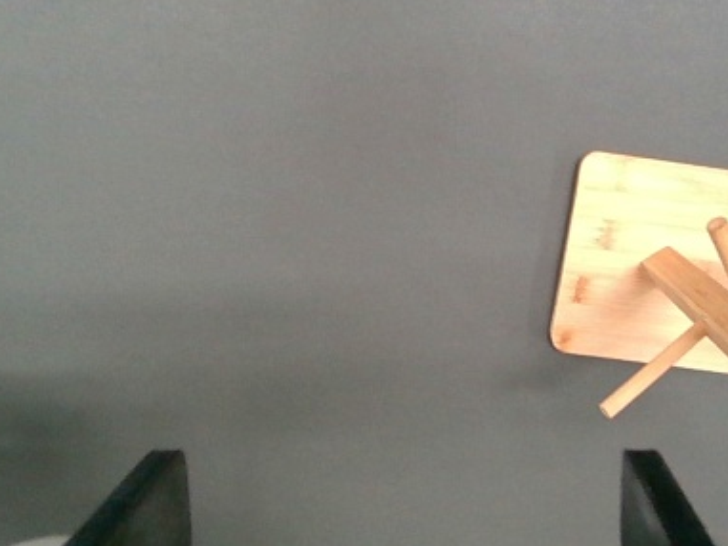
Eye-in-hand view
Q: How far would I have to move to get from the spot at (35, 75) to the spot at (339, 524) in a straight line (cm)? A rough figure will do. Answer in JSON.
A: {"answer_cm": 44}
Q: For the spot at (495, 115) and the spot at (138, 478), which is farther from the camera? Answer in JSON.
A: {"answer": "spot at (495, 115)"}
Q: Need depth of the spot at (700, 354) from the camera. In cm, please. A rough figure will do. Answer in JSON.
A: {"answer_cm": 57}
